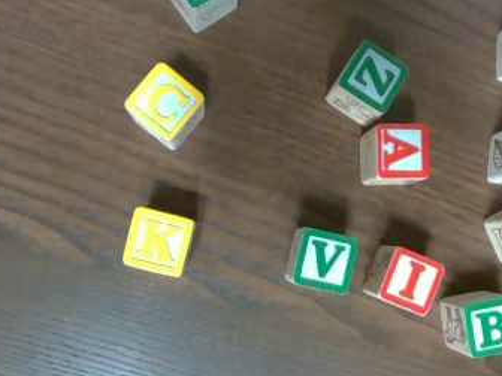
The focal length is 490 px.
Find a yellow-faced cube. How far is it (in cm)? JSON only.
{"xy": [166, 102], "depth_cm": 24.4}
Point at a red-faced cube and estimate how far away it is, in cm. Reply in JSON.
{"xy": [395, 143], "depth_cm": 25.8}
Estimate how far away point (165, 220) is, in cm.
24.4
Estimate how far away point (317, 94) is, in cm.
28.4
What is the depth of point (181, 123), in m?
0.245
